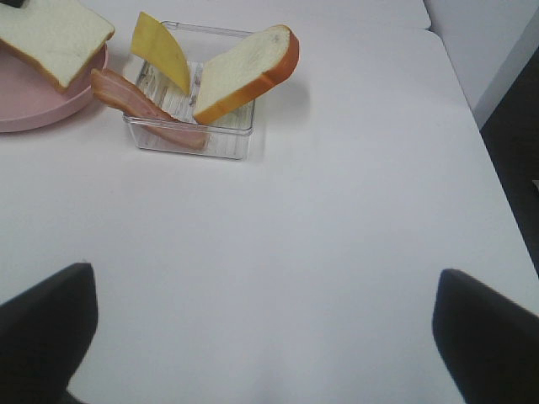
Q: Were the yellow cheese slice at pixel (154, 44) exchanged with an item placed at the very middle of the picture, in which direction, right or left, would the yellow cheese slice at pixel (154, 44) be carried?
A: right
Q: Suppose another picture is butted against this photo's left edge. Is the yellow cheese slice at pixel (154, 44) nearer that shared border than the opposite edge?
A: yes
